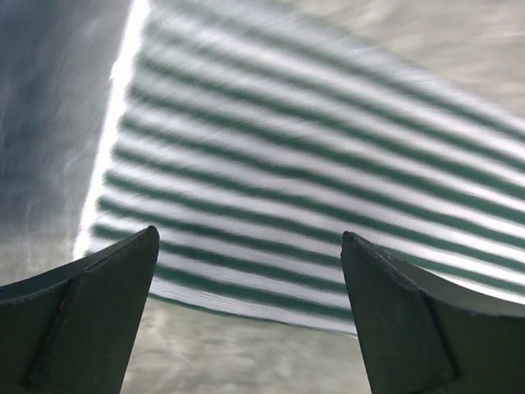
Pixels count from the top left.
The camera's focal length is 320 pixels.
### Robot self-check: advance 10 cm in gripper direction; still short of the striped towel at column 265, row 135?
no

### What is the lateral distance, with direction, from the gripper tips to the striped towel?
right 0.7 cm

